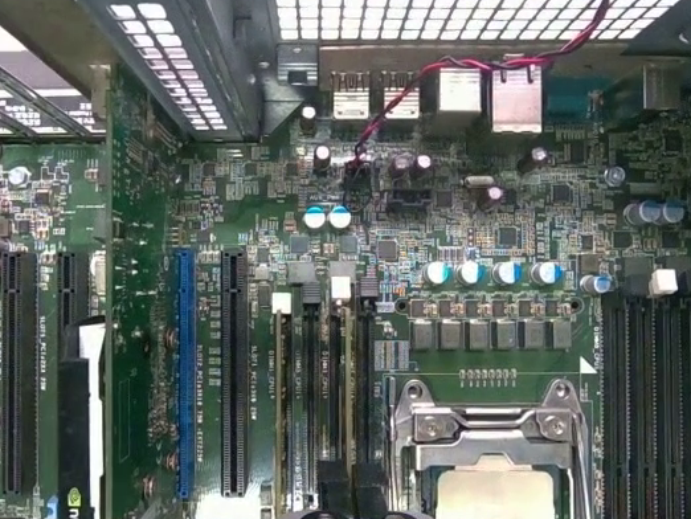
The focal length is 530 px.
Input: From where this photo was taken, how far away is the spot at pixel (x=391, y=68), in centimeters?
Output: 18.4 cm.
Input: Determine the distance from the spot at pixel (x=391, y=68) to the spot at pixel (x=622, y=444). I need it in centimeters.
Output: 16.2 cm.
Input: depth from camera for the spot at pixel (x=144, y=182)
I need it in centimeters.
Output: 15.0 cm.
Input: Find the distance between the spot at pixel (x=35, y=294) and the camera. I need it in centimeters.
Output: 19.2 cm.
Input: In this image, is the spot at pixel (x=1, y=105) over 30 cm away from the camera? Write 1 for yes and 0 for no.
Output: 0
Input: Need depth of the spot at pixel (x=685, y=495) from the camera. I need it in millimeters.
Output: 199 mm.
